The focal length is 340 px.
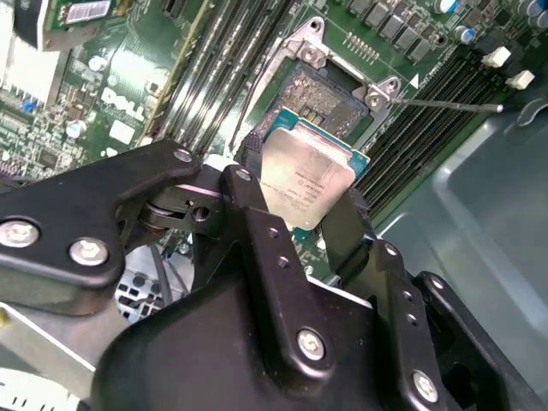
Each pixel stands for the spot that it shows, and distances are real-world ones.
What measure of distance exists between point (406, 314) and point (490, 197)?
0.443 ft

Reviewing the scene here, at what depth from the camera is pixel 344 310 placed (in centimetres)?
8.5

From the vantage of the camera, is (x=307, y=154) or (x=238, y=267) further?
(x=307, y=154)

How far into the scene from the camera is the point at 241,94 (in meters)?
0.20

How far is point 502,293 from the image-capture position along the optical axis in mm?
152

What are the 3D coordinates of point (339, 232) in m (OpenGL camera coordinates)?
(0.028, -0.012, -0.142)

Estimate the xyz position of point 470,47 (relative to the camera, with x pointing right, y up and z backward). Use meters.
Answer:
(0.108, 0.085, -0.182)

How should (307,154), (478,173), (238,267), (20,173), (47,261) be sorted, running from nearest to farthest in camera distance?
(47,261)
(238,267)
(307,154)
(478,173)
(20,173)

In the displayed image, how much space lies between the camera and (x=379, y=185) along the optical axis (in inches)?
9.06

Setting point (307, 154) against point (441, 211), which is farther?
point (441, 211)

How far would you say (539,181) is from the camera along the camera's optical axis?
6.45 inches

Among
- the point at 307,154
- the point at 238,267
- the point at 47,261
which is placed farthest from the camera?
the point at 307,154

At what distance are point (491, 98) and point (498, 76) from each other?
0.061 ft

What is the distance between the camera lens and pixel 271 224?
0.294 ft

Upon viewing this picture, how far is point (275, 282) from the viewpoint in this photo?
0.07 m

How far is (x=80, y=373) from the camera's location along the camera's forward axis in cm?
5.6

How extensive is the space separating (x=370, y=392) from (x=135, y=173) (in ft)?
0.24

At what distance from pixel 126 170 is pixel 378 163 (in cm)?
17.3

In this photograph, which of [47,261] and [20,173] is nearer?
[47,261]

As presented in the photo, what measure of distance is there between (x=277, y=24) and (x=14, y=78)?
0.15m

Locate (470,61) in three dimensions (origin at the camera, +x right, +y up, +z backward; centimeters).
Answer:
(10.3, 7.4, -17.5)

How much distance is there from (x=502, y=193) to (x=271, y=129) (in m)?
0.13

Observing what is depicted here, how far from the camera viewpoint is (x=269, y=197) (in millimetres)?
152
